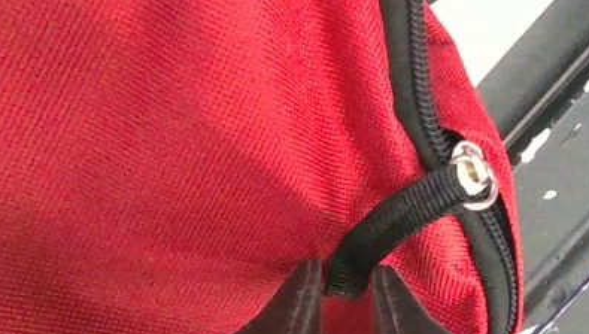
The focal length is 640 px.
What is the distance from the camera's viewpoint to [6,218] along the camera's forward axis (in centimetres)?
13.1

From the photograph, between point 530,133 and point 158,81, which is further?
point 530,133

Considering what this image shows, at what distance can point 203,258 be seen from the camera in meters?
0.142

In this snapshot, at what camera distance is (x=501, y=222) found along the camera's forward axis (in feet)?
0.466

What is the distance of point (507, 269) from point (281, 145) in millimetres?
59

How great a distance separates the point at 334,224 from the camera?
0.141m

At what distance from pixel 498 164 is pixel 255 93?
0.058 m

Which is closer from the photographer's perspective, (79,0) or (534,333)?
(79,0)

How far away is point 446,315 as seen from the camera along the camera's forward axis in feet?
0.458

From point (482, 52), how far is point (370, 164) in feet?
0.371

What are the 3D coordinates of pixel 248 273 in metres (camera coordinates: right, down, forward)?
(-0.010, 0.024, 0.144)

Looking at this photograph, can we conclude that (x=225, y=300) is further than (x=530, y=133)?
No

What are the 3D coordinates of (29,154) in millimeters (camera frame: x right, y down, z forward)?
(-51, -2, 130)

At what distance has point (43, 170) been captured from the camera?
0.131 metres

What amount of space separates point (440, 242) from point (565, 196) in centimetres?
13.2

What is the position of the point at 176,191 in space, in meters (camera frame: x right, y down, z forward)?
(-0.024, 0.005, 0.136)

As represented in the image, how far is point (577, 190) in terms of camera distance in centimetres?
24.6

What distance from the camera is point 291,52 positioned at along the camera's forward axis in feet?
0.454

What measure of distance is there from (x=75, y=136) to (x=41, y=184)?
0.011m

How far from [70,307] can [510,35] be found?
17.5 cm

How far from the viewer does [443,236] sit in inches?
5.46
